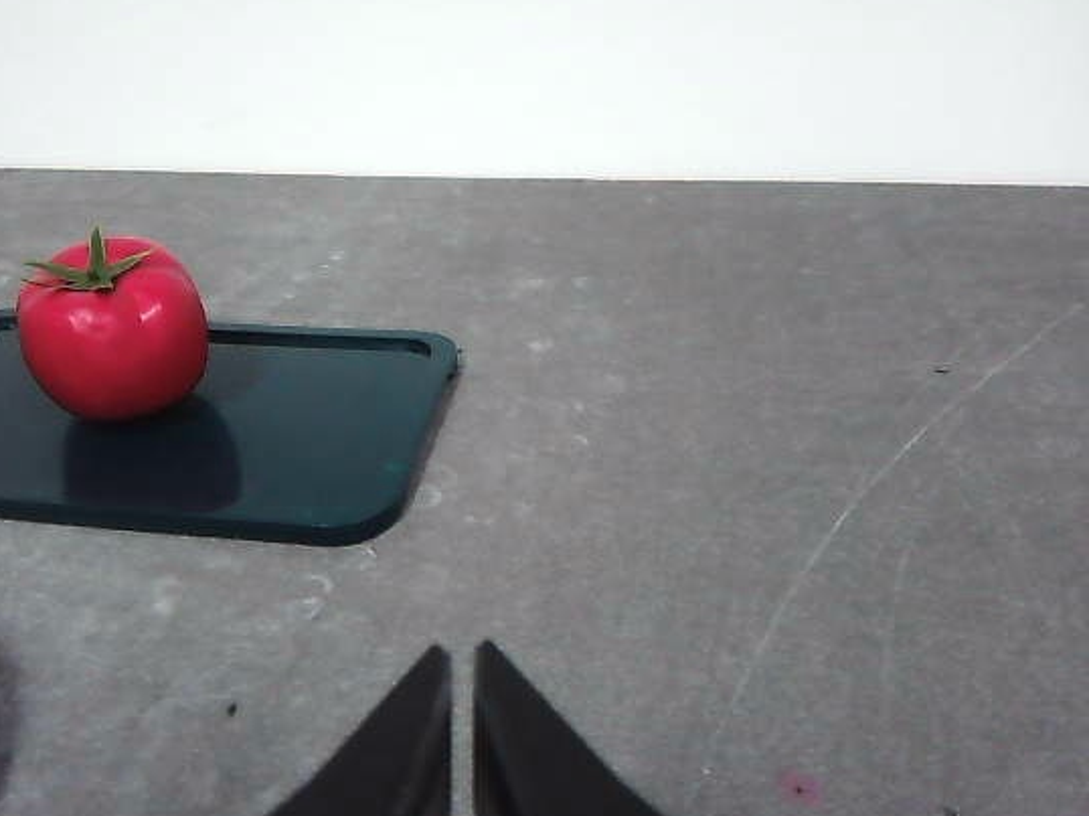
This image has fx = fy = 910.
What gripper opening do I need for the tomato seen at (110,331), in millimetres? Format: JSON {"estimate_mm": 76}
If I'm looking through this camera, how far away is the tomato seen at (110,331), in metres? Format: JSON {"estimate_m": 0.367}
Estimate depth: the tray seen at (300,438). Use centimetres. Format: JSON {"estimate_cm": 39.0}
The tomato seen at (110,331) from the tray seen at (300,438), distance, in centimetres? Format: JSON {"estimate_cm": 8.7}
